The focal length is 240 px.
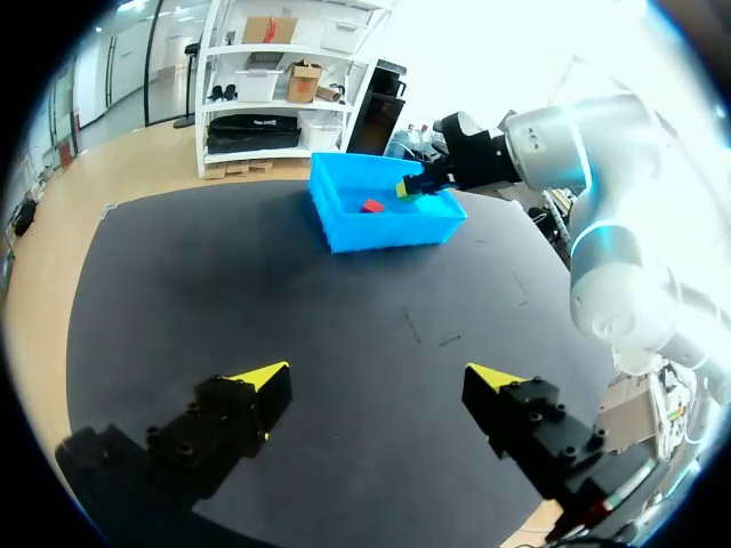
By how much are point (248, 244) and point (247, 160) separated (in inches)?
64.57

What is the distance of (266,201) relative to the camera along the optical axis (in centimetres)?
34.6

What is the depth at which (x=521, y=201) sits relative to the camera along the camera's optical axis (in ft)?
8.121

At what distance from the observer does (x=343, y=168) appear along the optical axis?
38.1 cm

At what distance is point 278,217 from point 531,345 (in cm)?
47.3

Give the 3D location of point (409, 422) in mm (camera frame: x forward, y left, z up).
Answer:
(223, -35, -154)

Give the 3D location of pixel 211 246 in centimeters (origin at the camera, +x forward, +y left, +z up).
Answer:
(26.6, 22.1, 4.5)

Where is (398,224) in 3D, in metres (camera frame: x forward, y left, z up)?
(0.323, -0.030, 0.075)

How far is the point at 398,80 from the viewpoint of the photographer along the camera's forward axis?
1.482m

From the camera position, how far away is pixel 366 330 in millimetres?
275

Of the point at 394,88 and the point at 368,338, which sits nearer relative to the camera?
the point at 368,338

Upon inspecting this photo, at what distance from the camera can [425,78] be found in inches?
64.32

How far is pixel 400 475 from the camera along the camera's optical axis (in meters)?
0.184

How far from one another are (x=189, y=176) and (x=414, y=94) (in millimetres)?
2051

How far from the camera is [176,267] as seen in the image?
229mm

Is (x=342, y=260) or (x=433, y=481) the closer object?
(x=433, y=481)

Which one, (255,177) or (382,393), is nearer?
(382,393)

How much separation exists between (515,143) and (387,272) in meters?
0.235

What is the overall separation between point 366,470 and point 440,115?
272.1cm

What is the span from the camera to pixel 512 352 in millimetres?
327

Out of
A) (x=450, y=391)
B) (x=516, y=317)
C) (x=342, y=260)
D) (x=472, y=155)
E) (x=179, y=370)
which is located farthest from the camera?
(x=516, y=317)

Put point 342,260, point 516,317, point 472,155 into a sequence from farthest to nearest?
point 516,317, point 342,260, point 472,155

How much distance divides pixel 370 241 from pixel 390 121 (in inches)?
74.22
